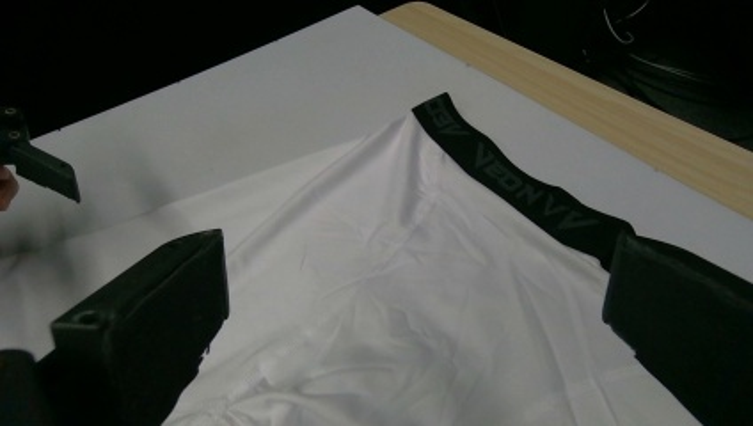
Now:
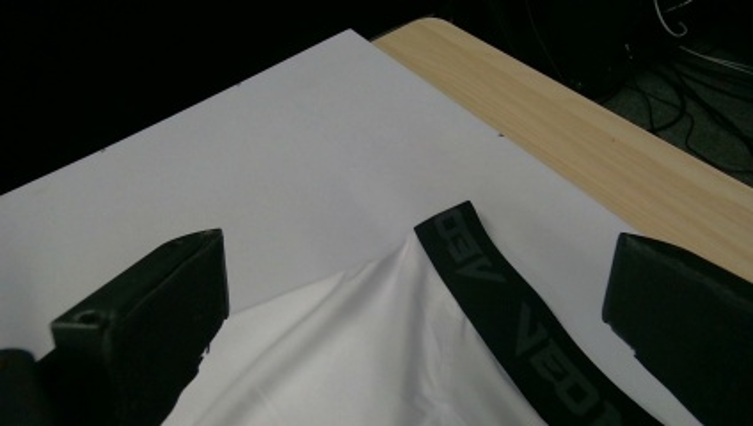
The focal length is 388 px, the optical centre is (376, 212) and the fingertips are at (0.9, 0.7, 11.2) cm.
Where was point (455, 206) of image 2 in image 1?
[437, 96]
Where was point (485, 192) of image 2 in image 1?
[457, 92]
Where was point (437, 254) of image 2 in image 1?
[426, 123]
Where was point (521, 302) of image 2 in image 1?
[478, 143]
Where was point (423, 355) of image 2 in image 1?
[419, 172]
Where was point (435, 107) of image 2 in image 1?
[423, 50]
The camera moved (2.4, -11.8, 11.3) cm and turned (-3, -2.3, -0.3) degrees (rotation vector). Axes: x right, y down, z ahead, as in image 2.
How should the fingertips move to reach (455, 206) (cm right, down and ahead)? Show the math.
In image 1: (437, 96)
Lens distortion: small
With the camera's turn undone = (437, 96) rotated by (3, 2.3, 0.3) degrees = (455, 73)
Disparity in y = 73 - 206 = -133 px
Pixels from centre = 73 - 212 = -139 px
Depth = (focal length * move down - pixels from centre * move ahead) / disparity = (388 * (-11.8) - (-139) * 11.3) / (-133) = (-4578.4 - (-1570.7)) / (-133) = -3007.7 / (-133) = 22.6 cm
Right of the camera = (x - centre x) * depth / focal length = (455 - 376) * 22.6 / 388 = 4.6 cm
Down from the camera = (y - centre y) * depth / focal length = (206 - 212) * 22.6 / 388 = -0.3 cm
From the fingertips = (right, down, depth) - fingertips = (4.6, -0.3, 22.6) - (0.9, 0.7, 11.2) = (3.7, -1.0, 11.4) cm
Between the fingers? no
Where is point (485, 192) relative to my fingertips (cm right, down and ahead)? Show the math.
In image 1: (457, 92)
Lens distortion: small
With the camera's turn undone = (457, 92) rotated by (3, 2.3, 0.3) degrees = (476, 69)
Disparity in y = 69 - 192 = -123 px
Pixels from centre = 69 - 212 = -143 px
Depth = (focal length * move down - pixels from centre * move ahead) / disparity = (388 * (-11.8) - (-143) * 11.3) / (-123) = (-4578.4 - (-1615.9)) / (-123) = -2962.5 / (-123) = 24.1 cm
Right of the camera = (x - centre x) * depth / focal length = (485 - 376) * 24.1 / 388 = 6.8 cm
Down from the camera = (y - centre y) * depth / focal length = (192 - 212) * 24.1 / 388 = -1.2 cm
From the fingertips = (right, down, depth) - fingertips = (6.8, -1.2, 24.1) - (0.9, 0.7, 11.2) = (5.9, -1.9, 12.9) cm
Between the fingers? no
